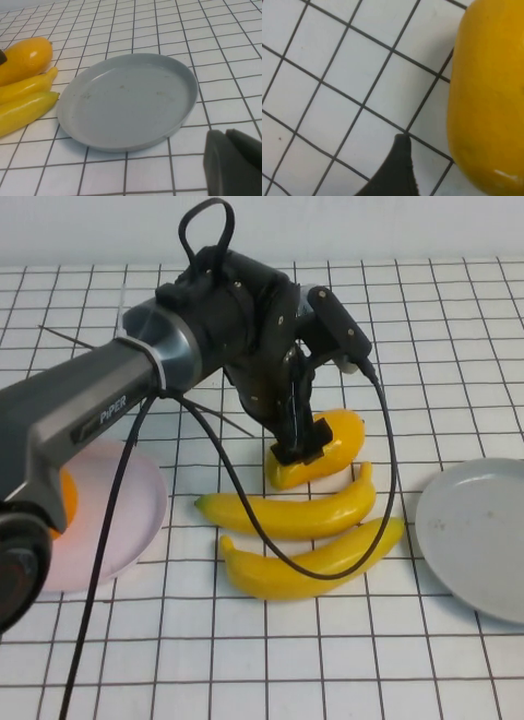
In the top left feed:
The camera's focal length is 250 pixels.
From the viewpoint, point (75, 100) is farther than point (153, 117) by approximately 54 mm.
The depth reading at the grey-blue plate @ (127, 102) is 356 mm.
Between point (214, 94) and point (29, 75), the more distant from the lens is point (29, 75).
